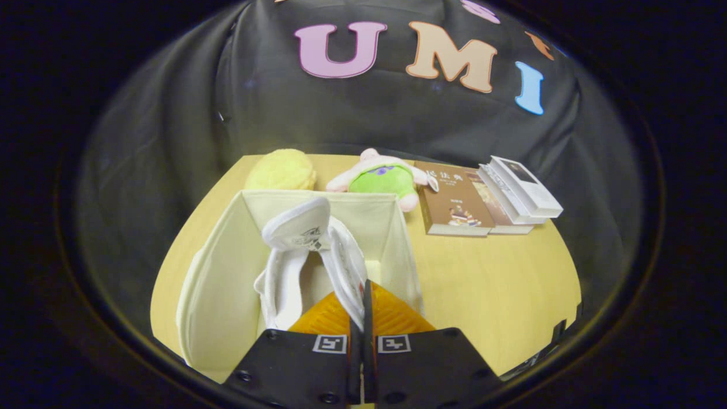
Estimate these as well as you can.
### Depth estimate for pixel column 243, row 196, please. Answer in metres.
The camera is 0.214m from pixel column 243, row 196.

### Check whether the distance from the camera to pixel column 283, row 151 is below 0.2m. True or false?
False.

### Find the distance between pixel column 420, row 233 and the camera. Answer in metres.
The depth is 0.393m.

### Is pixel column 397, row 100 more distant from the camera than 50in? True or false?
False.

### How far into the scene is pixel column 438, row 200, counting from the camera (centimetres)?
Roughly 42.9cm from the viewpoint.

